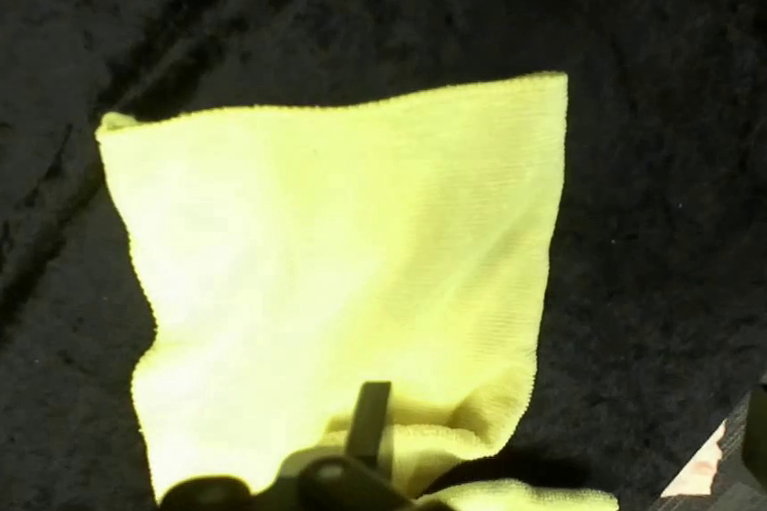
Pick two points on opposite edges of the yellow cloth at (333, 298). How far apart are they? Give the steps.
Actual size: about 13.9 cm
Edge pixels: (153, 315), (546, 278)
Size in the image = sqrt((546 - 153)^2 + (315 - 278)^2) = 395 px
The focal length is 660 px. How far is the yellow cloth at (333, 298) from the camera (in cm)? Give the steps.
Distance from the camera = focal length * actual size / size in the image = 660 * 13.9 / 395 = 23.2 cm
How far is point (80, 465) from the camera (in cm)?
27.6
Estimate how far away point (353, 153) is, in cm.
19.5
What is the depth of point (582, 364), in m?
0.26
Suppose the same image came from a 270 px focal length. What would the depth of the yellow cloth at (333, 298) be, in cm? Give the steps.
Distance from the camera = focal length * actual size / size in the image = 270 * 13.9 / 395 = 9.5 cm
